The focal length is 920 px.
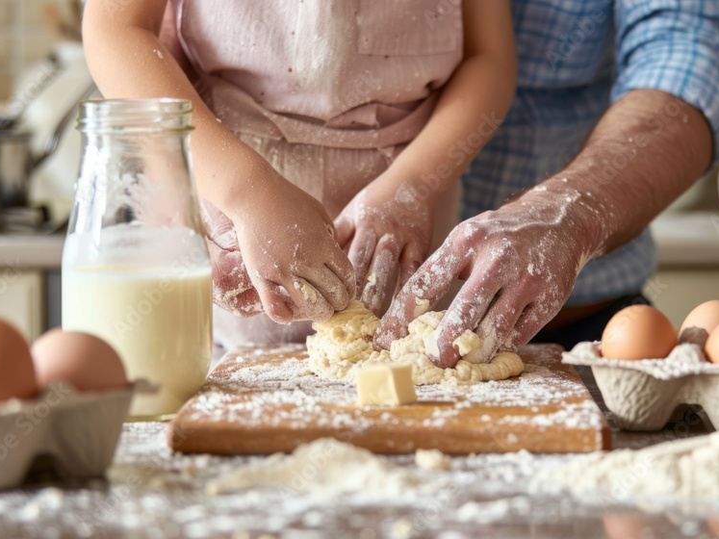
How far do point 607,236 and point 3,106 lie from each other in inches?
106

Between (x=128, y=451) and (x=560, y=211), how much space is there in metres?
0.51

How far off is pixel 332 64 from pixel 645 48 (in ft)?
1.44

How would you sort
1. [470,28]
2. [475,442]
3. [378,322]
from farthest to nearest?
[470,28], [378,322], [475,442]

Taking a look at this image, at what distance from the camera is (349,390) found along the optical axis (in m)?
0.83

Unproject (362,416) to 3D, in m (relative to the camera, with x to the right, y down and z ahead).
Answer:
(0.00, 0.12, 0.73)

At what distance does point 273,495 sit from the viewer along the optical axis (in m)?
0.59

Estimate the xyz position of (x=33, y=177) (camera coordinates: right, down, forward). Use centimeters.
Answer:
(-100, -28, 283)

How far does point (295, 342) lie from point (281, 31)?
375 mm

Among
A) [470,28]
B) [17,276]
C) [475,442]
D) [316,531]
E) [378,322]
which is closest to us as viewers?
[316,531]

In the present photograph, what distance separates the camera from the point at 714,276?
214cm

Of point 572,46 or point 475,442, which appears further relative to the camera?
point 572,46

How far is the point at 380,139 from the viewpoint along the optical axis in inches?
42.5

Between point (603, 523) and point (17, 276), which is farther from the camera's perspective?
point (17, 276)

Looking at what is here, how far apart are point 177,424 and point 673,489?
1.20ft

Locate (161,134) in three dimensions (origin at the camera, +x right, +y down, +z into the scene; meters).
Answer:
(-0.16, -0.11, 0.76)

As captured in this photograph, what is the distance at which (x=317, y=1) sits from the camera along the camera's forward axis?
1.01 metres

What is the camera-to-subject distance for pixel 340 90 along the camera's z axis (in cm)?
104

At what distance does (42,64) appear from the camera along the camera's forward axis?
3.02 metres

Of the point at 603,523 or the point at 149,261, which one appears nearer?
the point at 603,523

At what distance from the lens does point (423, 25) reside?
3.48ft

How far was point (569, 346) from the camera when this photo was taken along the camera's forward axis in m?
1.24

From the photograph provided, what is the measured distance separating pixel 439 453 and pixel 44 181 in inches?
96.0
